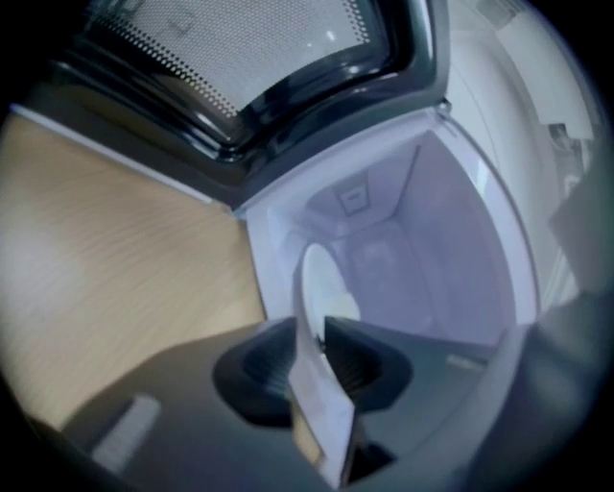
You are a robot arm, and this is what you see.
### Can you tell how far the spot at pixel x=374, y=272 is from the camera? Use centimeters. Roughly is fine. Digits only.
33

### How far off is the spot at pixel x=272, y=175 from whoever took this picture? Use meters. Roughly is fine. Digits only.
0.12

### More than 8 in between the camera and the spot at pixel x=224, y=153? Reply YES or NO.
NO

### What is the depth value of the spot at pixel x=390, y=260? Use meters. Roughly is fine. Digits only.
0.32

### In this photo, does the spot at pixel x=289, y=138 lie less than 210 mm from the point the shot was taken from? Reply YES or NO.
YES

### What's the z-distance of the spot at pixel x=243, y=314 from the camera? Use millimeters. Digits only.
120

